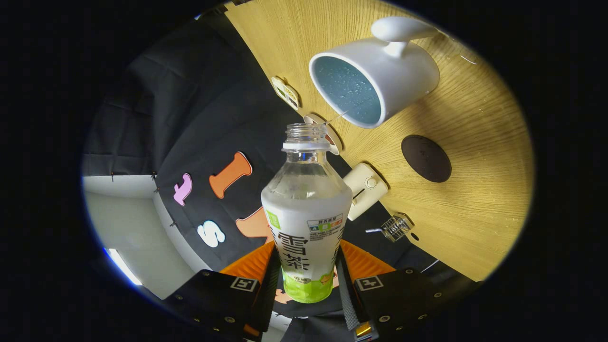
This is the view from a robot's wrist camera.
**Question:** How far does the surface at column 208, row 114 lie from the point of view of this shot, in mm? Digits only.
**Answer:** 833

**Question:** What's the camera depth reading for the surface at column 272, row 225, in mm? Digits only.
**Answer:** 98

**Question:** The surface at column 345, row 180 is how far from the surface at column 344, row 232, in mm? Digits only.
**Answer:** 399

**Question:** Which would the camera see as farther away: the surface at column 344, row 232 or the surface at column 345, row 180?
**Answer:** surface at column 344, row 232

